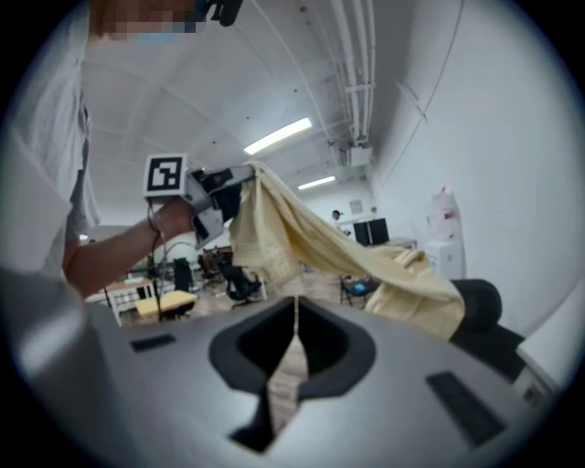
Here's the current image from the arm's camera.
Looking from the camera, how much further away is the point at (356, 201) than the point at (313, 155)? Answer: Approximately 1.22m.
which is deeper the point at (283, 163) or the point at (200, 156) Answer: Probably the point at (283, 163).
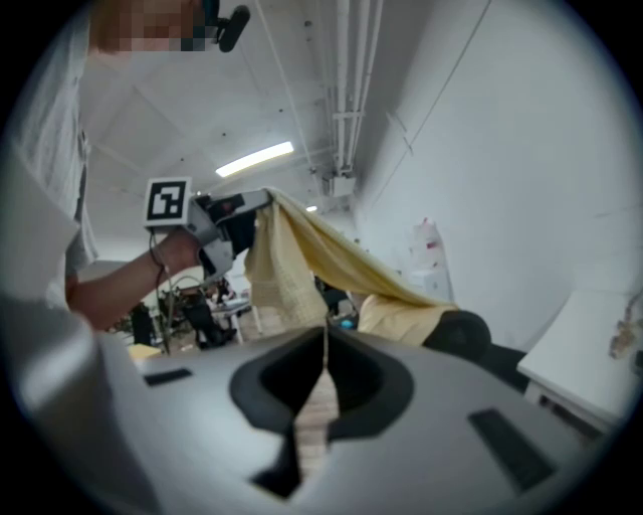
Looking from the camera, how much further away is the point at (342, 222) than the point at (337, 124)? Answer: Approximately 3.44m.
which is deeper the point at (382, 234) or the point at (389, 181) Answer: Probably the point at (382, 234).
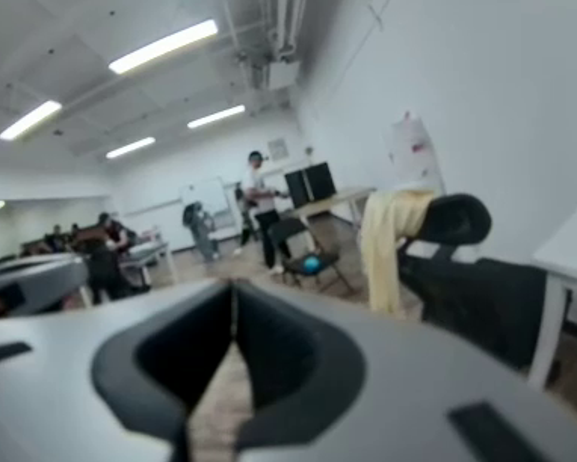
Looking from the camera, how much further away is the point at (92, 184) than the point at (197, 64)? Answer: Approximately 1.38m.
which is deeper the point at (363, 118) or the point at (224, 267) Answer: Probably the point at (224, 267).
